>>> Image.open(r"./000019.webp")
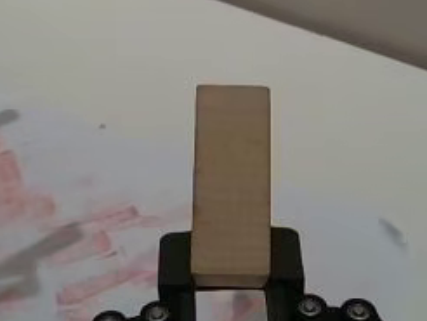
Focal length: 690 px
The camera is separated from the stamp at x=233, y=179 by 162mm.
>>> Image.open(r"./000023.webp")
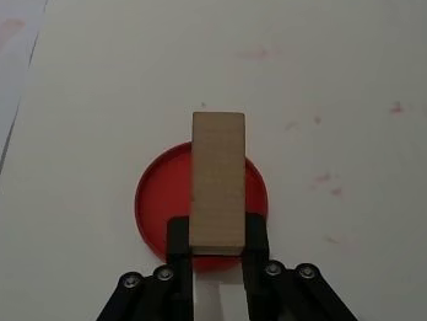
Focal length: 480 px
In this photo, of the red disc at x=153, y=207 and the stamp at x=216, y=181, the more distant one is the red disc.
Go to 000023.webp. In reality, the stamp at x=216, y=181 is 19mm wide.
